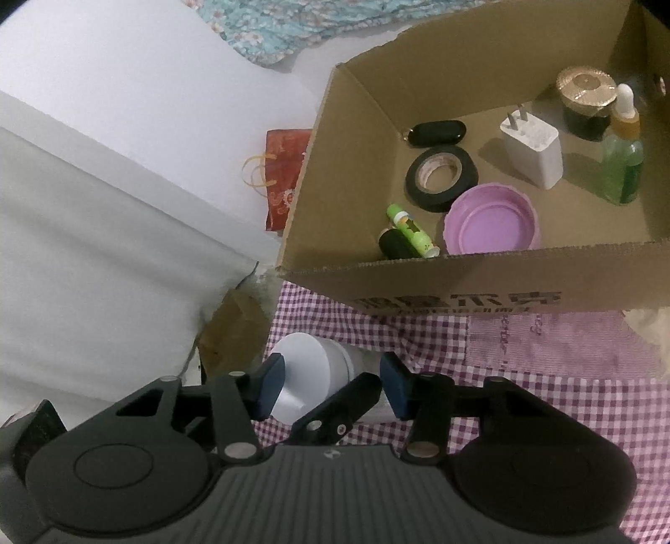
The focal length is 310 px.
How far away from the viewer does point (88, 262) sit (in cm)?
82.5

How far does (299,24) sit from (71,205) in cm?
92.4

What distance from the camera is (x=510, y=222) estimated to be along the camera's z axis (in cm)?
20.3

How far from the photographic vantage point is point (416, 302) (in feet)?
0.65

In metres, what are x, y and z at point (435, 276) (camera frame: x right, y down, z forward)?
(0.049, -0.004, 0.146)

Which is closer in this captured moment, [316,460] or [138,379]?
[316,460]

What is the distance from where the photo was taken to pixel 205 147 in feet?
2.41

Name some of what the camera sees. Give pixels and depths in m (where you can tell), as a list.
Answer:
- green dropper bottle (621,163)
- white charger (532,152): 0.168 m
- box (502,275): 0.125 m
- purple lid (492,220): 0.213 m
- white bottle (310,376): 0.137 m
- black tape roll (441,178): 0.255 m

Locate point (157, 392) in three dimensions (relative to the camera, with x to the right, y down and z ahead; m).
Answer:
(-0.048, 0.029, 0.073)

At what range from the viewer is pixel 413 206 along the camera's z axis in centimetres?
27.4

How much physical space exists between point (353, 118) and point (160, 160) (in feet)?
2.01

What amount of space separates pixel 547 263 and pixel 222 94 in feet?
3.08

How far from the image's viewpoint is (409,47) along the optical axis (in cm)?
20.8

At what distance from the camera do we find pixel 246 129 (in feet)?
2.69

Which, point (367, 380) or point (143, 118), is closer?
point (367, 380)

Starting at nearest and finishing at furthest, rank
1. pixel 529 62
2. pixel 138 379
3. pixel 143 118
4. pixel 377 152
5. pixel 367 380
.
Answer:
pixel 367 380
pixel 529 62
pixel 377 152
pixel 143 118
pixel 138 379

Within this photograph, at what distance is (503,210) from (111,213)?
1100 mm

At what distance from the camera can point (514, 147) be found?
0.19 metres
